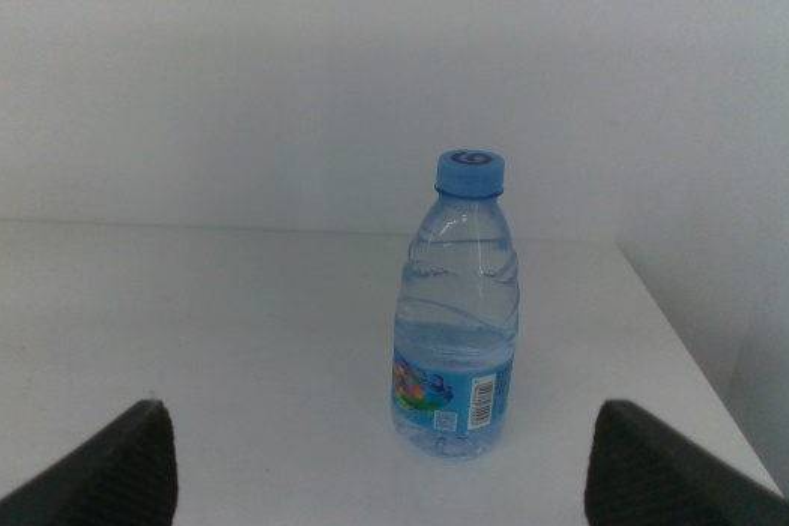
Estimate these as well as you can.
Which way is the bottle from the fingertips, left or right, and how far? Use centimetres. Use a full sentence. Laterally, the bottle lies away from the gripper tips by 4.8 centimeters to the right.
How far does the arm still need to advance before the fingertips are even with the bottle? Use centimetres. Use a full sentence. Along where the gripper points, the separation between its tips and the bottle is 21.3 centimeters.
